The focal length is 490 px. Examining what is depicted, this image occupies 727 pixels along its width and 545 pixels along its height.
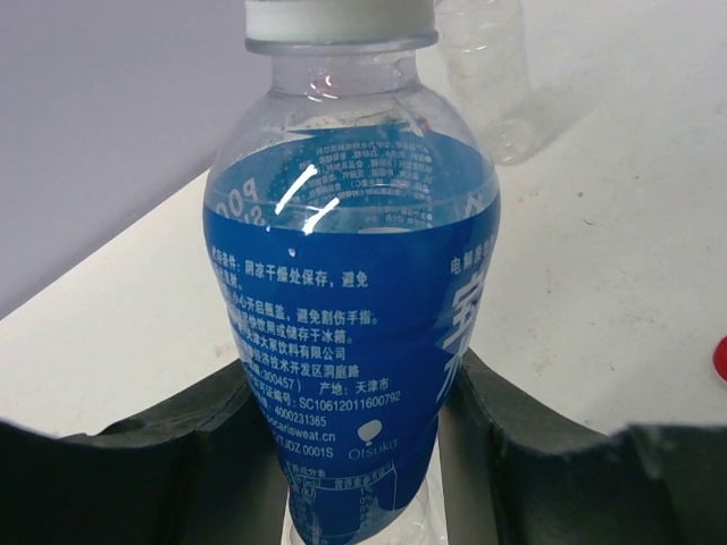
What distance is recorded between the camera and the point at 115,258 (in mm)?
572

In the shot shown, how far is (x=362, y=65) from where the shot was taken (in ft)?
0.26

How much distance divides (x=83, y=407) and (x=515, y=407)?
48.0 centimetres

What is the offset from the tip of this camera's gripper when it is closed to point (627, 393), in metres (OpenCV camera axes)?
(0.157, 0.054, 0.137)

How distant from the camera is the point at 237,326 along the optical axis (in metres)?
0.09

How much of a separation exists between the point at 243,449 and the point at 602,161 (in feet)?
1.28

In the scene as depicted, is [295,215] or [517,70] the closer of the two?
[295,215]

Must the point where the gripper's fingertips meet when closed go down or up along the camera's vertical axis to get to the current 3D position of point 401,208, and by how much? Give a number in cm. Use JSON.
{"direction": "up", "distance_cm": 2.8}

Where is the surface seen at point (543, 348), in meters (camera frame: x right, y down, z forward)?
(0.121, 0.050, 0.322)

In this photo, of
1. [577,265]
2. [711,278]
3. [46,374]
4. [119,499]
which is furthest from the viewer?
[46,374]

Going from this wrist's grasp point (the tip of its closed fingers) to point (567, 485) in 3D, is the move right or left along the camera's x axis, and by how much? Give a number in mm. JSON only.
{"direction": "right", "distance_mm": 18}

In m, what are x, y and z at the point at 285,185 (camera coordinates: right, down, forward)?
(-0.012, -0.013, 0.074)

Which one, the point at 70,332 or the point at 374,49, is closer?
the point at 374,49

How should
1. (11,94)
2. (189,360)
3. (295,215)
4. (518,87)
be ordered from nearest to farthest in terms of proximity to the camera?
(295,215), (518,87), (189,360), (11,94)

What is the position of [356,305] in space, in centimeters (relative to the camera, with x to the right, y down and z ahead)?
(-0.1, 0.5, 7.5)

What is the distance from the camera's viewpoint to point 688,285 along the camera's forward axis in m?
0.31

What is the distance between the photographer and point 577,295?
0.33 metres

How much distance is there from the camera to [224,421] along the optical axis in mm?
77

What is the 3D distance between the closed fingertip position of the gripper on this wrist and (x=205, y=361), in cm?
32.1

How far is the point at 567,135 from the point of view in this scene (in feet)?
1.37

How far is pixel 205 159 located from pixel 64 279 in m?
0.22

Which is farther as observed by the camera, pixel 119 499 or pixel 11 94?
pixel 11 94

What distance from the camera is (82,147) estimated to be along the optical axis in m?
0.53

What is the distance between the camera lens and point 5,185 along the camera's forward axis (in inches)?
20.20

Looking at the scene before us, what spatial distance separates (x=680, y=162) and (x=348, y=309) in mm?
385

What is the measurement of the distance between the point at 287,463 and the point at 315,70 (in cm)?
7.4

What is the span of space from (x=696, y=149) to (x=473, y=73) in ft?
0.59
